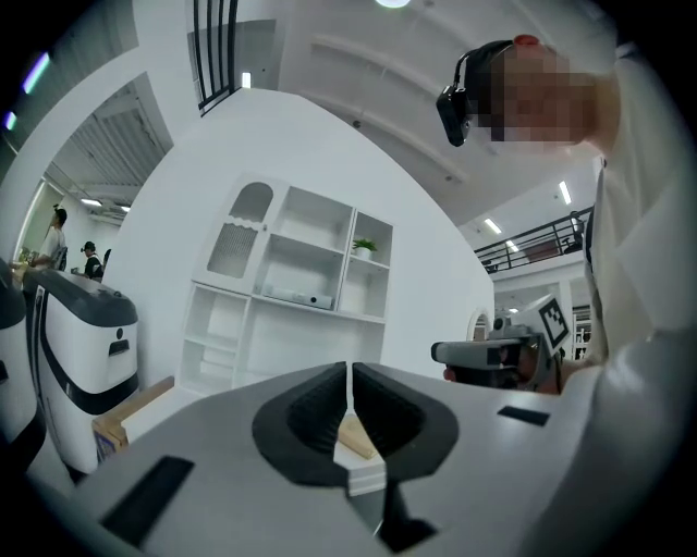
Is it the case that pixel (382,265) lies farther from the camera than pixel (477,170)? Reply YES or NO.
NO

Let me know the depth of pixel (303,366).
It's 36.2 inches away.

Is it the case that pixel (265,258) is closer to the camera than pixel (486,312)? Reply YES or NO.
YES

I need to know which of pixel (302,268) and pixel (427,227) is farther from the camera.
Pixel (427,227) is further away.

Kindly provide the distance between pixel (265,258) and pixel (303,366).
The distance is about 26.3 inches.

